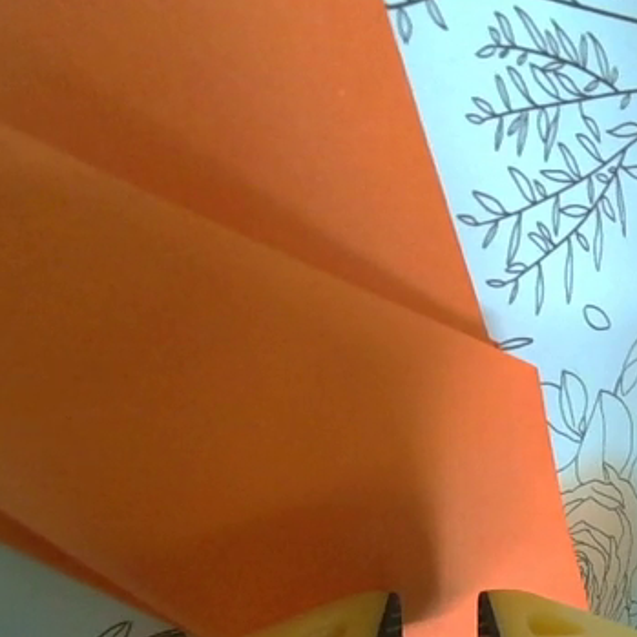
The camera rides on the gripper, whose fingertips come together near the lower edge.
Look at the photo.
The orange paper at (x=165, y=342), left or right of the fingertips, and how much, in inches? 1.0 inches left
